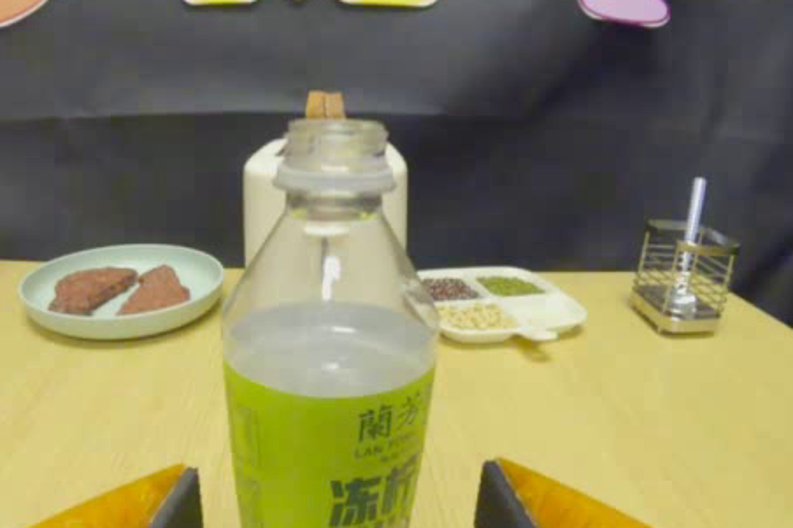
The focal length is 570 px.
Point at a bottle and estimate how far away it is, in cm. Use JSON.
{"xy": [330, 314], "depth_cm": 13.8}
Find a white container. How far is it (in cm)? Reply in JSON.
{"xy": [260, 200], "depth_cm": 37.7}
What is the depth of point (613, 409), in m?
0.340
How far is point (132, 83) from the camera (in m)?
0.627
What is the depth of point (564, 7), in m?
0.657
